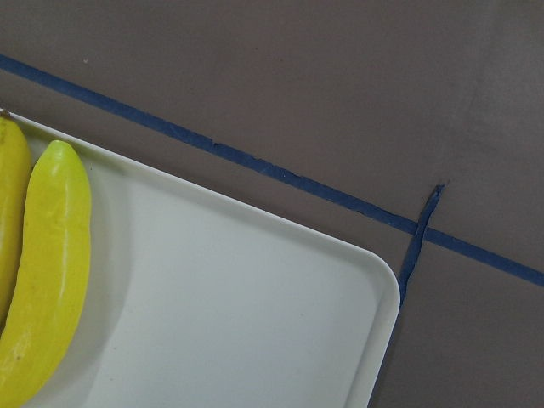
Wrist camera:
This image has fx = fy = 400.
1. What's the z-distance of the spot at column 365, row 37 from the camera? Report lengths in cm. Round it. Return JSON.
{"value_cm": 31}
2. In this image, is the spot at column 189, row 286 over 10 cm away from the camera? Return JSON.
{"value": true}
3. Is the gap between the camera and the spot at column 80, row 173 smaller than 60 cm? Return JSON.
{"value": true}
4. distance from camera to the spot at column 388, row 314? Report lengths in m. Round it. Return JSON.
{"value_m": 0.28}
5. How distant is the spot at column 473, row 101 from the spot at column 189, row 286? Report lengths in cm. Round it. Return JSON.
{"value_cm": 26}
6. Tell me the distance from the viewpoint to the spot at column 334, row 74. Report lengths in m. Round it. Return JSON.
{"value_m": 0.30}
